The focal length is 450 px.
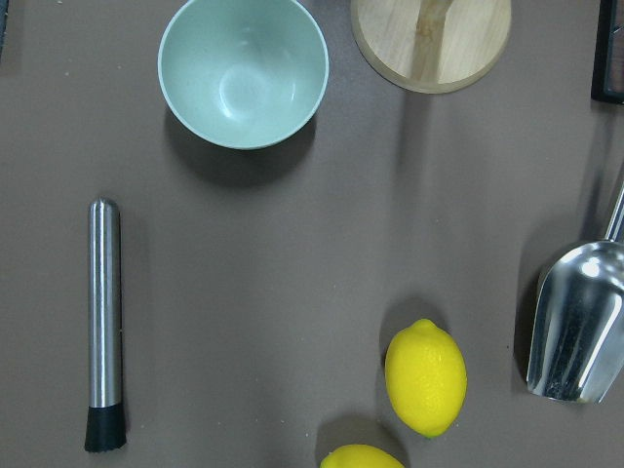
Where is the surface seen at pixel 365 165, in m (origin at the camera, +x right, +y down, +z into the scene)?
(0.048, -0.062, 0.412)

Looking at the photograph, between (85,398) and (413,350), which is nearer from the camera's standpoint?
(413,350)

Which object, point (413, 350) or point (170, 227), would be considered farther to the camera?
point (170, 227)

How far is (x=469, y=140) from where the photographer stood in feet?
1.370

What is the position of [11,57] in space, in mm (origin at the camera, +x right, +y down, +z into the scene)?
(-272, -158, 404)

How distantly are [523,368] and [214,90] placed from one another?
0.372 metres

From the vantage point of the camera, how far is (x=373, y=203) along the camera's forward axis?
41.0 centimetres

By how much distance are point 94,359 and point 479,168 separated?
37.5cm

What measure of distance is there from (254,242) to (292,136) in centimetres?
10.2

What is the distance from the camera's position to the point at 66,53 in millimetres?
406

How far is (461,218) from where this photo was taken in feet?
1.355

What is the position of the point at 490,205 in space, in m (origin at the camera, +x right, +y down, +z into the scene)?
(0.163, -0.025, 0.415)

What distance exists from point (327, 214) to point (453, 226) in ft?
0.382

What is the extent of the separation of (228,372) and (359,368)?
11.5 cm

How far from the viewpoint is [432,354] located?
0.347 meters

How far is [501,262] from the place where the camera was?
1.352 ft

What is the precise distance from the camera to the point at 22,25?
1.332 ft

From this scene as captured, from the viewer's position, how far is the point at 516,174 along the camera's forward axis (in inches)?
16.44

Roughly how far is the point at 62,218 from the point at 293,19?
263mm

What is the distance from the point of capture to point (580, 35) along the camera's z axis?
1.408ft
